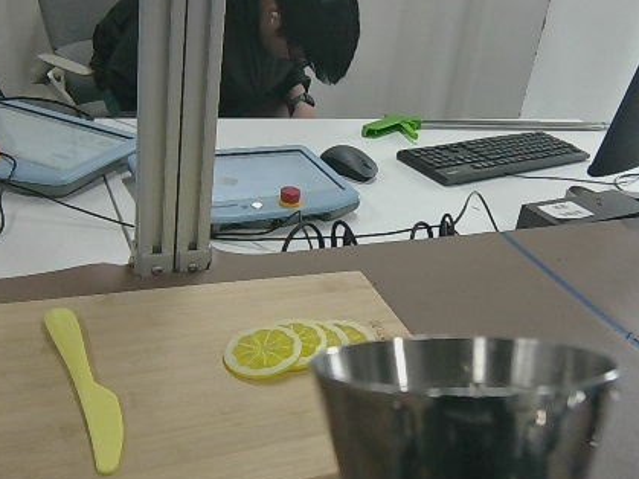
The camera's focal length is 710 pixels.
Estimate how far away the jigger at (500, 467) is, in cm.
21.6
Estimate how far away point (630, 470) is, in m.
0.53
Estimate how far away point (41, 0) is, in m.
2.18
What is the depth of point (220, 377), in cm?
51.7
